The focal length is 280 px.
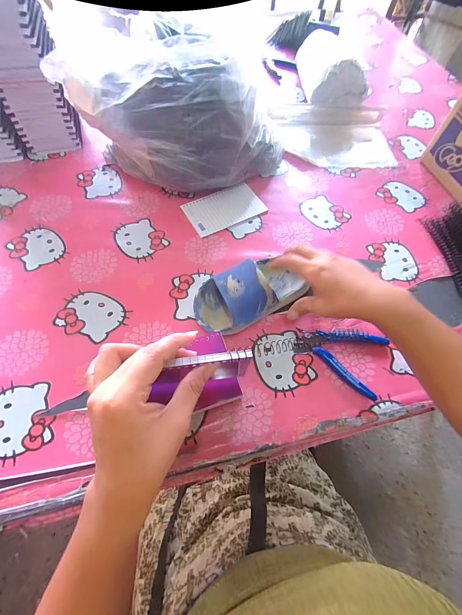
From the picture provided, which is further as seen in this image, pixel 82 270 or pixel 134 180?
pixel 134 180

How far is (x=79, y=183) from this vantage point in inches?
20.40

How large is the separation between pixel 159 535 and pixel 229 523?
0.129 metres

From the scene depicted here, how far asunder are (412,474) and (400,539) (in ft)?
0.717

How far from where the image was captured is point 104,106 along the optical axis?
39.8 centimetres

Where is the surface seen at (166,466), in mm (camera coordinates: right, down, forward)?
(-45, 112, 197)

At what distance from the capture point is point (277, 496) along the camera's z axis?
1.310 feet

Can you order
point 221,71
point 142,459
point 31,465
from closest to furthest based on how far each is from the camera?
point 142,459, point 31,465, point 221,71

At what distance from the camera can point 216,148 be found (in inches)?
17.10

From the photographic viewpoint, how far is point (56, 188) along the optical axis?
51.2 cm

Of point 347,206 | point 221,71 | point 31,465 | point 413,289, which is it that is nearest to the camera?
point 31,465

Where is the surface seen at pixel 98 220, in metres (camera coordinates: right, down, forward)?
(-0.220, -0.144, 0.477)

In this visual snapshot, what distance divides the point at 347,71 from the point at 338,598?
0.764m

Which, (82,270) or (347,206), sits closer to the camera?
(82,270)

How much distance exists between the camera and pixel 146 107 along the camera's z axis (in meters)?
0.393

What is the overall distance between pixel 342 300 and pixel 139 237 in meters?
0.325

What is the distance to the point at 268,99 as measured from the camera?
0.712m

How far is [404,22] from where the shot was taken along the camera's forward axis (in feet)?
5.262

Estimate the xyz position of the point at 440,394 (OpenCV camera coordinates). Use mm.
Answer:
(211, 88, 284)

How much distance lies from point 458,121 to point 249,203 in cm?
39.2

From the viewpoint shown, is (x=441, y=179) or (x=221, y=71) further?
(x=441, y=179)

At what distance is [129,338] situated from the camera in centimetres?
37.8

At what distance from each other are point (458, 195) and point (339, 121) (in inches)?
13.31
